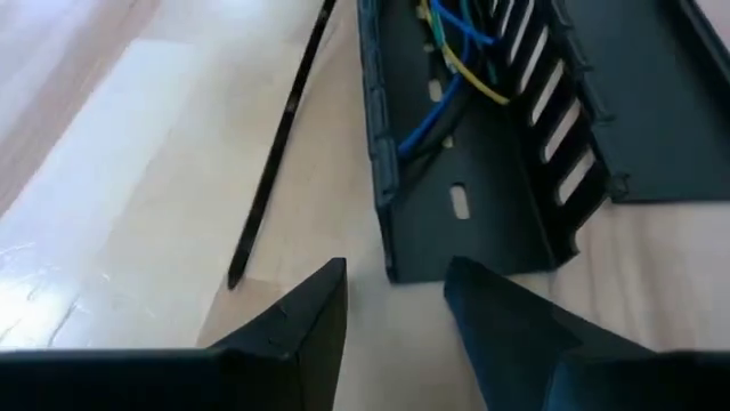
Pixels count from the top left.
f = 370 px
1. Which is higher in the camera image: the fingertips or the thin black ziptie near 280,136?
the thin black ziptie near 280,136
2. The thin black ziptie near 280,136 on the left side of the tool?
yes
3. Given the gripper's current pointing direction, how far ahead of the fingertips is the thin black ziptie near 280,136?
around 1.6 inches
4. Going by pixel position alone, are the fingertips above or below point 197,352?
above
